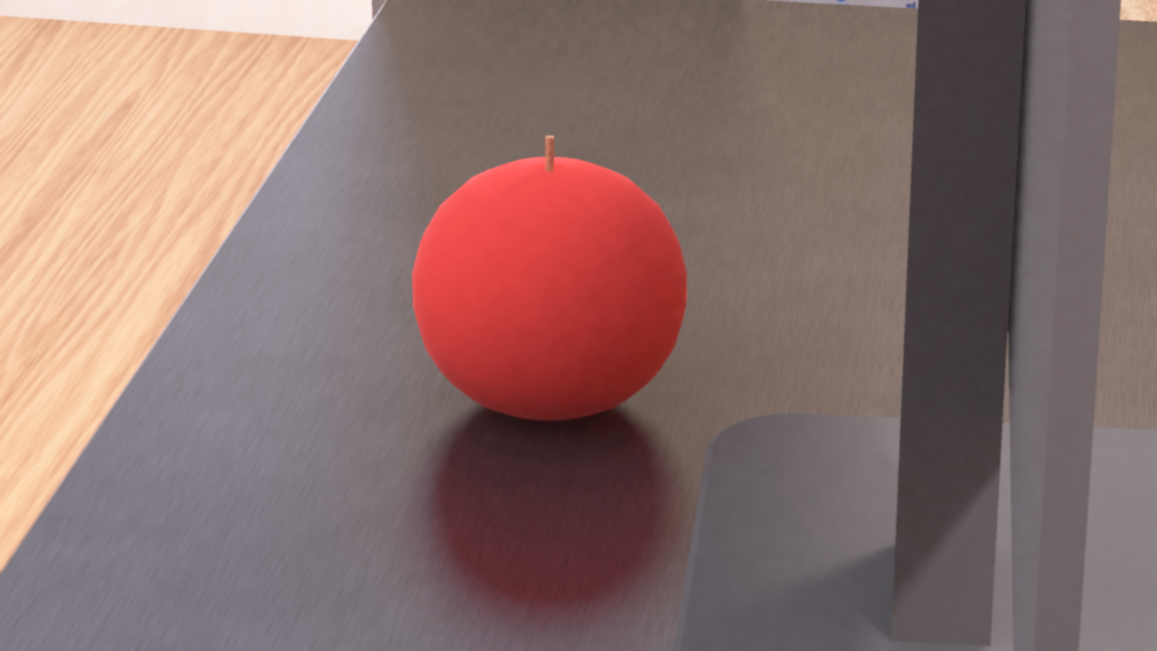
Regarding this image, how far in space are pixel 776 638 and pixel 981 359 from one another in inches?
3.62

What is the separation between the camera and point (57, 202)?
3552 mm

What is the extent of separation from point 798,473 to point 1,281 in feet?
7.960

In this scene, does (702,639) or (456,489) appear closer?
(702,639)

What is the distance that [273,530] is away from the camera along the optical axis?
1004mm

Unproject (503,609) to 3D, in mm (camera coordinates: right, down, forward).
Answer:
(-20, 75, 962)

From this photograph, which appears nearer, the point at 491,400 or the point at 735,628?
the point at 735,628

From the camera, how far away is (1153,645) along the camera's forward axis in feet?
3.031

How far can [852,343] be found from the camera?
1.124m

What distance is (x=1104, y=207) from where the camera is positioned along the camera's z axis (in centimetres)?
62.8

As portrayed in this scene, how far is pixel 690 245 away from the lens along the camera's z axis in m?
1.197

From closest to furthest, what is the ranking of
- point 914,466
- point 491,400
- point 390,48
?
point 914,466, point 491,400, point 390,48

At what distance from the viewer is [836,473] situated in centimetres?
101.5

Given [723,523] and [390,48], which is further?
[390,48]

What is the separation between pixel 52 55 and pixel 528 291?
2.988 meters

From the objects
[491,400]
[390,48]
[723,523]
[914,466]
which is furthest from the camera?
[390,48]

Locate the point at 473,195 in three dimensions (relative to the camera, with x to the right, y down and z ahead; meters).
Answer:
(-0.030, -0.037, 1.048)

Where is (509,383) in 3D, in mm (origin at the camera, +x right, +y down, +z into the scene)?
(-20, 17, 1040)

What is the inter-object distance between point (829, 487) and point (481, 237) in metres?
0.122

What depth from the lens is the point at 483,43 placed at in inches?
54.43

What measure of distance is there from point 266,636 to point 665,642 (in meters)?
0.103

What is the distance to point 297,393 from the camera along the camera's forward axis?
1087 millimetres

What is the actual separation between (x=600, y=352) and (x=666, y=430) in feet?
0.139
